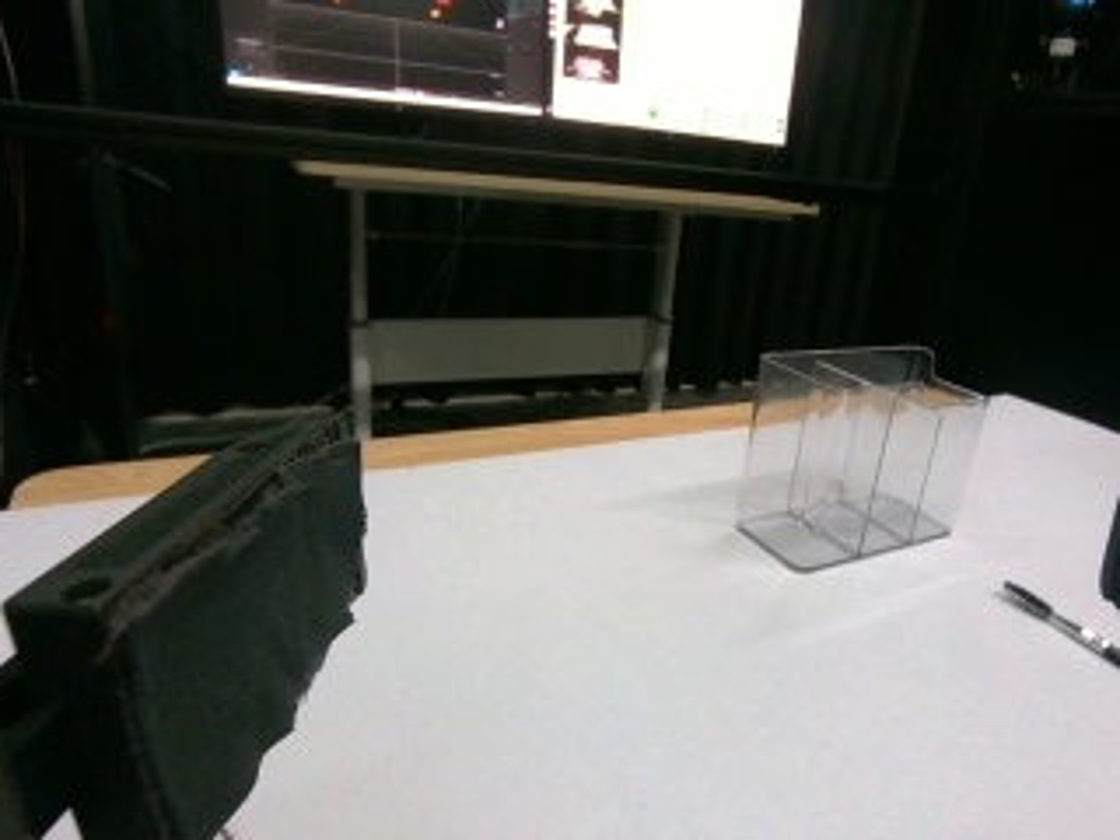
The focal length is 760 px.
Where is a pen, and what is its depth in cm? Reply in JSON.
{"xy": [1083, 638], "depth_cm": 36.5}
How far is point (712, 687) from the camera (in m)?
0.303
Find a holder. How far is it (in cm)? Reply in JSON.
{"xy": [855, 456], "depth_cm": 38.4}
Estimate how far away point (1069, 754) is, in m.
0.289
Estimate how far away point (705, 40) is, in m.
1.705
